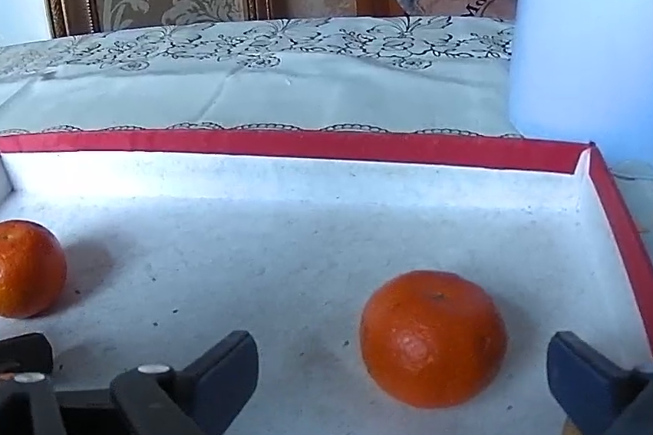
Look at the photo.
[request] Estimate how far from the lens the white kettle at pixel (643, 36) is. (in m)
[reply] 0.267 m.
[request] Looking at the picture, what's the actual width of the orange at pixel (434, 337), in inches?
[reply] 1.6 in.
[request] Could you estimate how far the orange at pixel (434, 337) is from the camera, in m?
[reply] 0.150 m.
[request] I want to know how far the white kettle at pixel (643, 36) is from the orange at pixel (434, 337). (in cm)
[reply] 20.4 cm.
